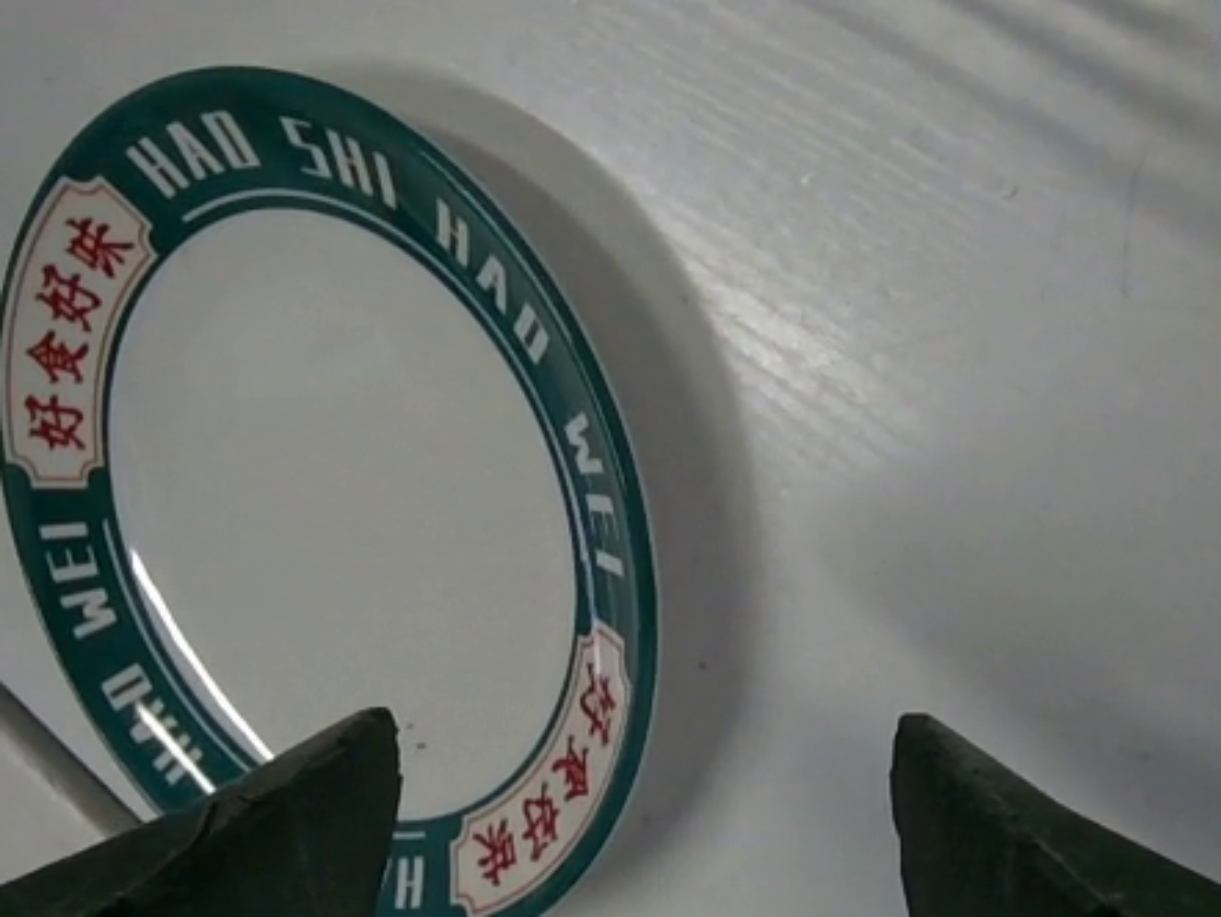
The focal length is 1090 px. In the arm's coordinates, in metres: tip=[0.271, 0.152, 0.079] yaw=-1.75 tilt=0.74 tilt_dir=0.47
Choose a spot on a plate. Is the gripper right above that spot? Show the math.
Plate: pixel (321, 481)
Spot straight below the gripper: (831, 600)
Offset right in the picture ~ -0.130 m
Offset up in the picture ~ 0.010 m
Picture right, in the arm's axes = (cos(yaw), sin(yaw)) = (cos(-1.75), sin(-1.75)) = (-0.178, -0.984)
Picture up, in the arm's axes = (-sin(yaw), cos(yaw)) = (0.984, -0.178)
Move = offset right * picture right + offset up * picture up = -0.130 * (-0.178, -0.984) + 0.010 * (0.984, -0.178) = (0.033, 0.126) m
Goal = tip + move = (0.271, 0.152) + (0.033, 0.126) = (0.304, 0.278) m
Distance to move = sqrt(0.033**2 + 0.126**2) = 0.130 m
Lined up (within 0.02 m)? 0.130 >= 0.02, so no
